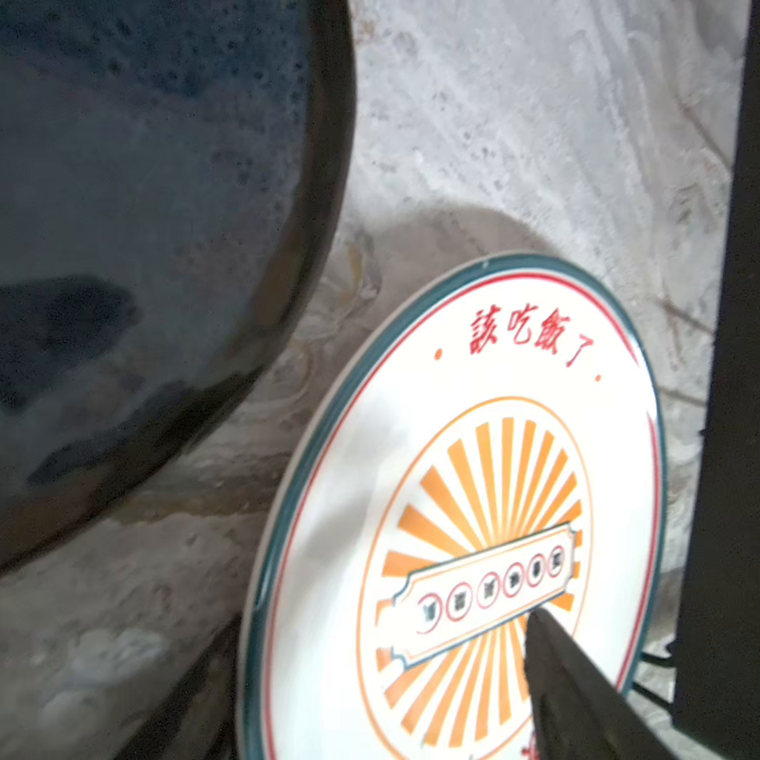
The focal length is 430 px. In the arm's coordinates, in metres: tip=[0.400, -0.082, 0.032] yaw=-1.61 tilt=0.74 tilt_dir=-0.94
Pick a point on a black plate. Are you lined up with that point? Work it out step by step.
Black plate: at (69, 172)
Where the gripper would land if lowered straight down: (350, 609)
Gap right in the picture ~ -0.054 m
Gap up in the picture ~ 0.084 m
Picture right, in the arm's axes = (cos(yaw), sin(yaw)) = (cos(-1.61), sin(-1.61)) = (-0.039, -0.999)
Picture up, in the arm's axes = (-sin(yaw), cos(yaw)) = (0.999, -0.039)
Move = gap right * picture right + gap up * picture up = -0.054 * (-0.039, -0.999) + 0.084 * (0.999, -0.039) = (0.086, 0.051) m
Target = tip + move = (0.400, -0.082) + (0.086, 0.051) = (0.486, -0.031) m
Distance to move = sqrt(0.086**2 + 0.051**2) = 0.100 m
Lined up (within 0.02 m)? 0.100 >= 0.02, so no
